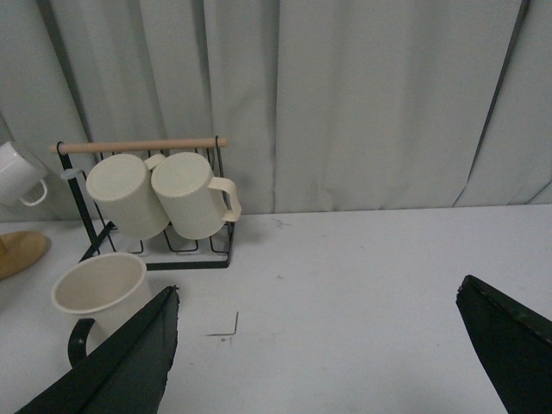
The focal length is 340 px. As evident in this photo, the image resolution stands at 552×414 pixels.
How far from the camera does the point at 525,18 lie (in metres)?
0.441

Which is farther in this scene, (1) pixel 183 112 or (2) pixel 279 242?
(2) pixel 279 242

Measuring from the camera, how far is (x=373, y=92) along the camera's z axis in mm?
495

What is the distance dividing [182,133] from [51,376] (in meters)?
0.348

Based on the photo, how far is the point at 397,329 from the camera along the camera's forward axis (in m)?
0.402

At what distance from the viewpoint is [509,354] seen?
80 millimetres

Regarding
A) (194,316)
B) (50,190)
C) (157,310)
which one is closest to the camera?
(157,310)

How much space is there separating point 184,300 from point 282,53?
351 millimetres

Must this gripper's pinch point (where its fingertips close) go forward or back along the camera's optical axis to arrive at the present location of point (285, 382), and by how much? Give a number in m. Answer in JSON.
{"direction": "forward", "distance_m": 0.247}

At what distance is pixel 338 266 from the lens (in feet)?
1.643

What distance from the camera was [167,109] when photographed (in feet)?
1.631

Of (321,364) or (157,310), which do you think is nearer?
(157,310)

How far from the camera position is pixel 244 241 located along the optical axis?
1.848ft

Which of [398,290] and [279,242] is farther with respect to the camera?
[279,242]

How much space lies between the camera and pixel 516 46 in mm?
464

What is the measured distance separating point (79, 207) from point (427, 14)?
54.7 cm

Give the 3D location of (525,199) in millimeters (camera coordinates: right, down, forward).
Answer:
(460, -21, 628)

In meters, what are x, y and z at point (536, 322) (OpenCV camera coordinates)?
(0.058, 0.025, 0.076)

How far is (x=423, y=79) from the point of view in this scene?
1.594 ft

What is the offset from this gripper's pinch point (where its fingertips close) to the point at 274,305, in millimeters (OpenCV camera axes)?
(-10, 98, 337)

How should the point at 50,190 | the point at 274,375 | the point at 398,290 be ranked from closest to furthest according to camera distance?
the point at 274,375
the point at 398,290
the point at 50,190

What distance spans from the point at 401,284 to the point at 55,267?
50.7 centimetres

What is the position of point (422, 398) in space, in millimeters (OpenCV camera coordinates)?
(142, 182, 332)

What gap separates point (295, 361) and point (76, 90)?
19.25 inches

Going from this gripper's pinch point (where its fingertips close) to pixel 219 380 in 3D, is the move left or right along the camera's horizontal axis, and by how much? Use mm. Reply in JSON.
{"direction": "left", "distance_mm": 66}

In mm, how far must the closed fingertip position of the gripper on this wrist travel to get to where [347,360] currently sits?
309

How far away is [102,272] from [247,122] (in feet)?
0.936
